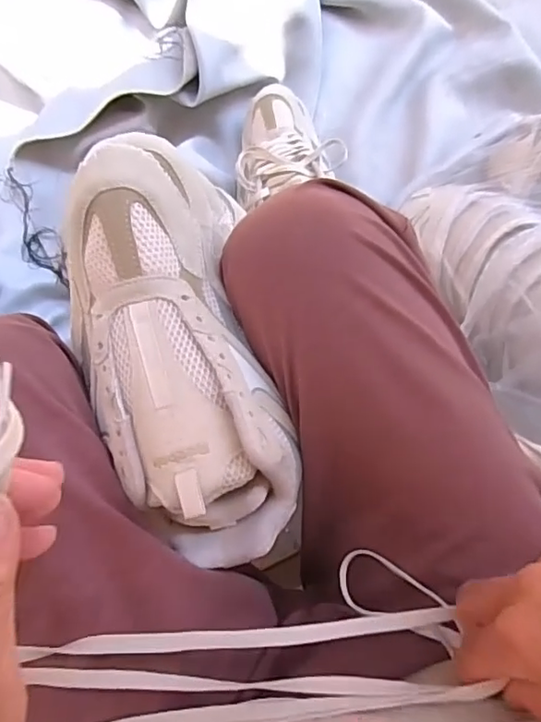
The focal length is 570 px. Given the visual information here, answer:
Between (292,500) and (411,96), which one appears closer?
(292,500)

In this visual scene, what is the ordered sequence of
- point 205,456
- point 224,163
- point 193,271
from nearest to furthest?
point 205,456 → point 193,271 → point 224,163

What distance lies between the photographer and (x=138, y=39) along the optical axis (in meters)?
0.805

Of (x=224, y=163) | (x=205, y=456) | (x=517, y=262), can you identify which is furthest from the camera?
(x=224, y=163)

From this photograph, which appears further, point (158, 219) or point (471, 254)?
point (471, 254)

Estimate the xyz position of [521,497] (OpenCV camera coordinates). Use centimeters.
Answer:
(14.7, 8.0, 33.5)

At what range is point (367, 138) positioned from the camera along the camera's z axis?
781 mm

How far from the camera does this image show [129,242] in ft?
0.983

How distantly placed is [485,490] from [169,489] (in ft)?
0.575

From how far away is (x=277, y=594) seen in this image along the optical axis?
1.438 ft

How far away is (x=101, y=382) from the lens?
0.307 meters

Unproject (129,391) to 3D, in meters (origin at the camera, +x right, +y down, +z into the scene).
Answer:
(-0.073, 0.016, 0.297)

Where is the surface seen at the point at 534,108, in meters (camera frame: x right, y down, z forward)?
(0.368, -0.352, 0.799)

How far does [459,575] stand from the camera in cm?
32.0

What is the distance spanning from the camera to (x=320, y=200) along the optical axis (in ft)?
1.029

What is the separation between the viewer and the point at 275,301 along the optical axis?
1.015 ft

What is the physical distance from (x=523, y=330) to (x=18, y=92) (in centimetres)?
68.4

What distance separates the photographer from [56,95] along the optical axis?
723 mm

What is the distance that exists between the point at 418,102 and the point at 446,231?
263 millimetres

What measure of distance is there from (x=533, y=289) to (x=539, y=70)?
0.392 m

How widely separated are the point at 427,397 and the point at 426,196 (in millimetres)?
449

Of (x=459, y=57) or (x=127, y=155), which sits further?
(x=459, y=57)

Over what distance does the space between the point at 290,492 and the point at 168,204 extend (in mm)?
179
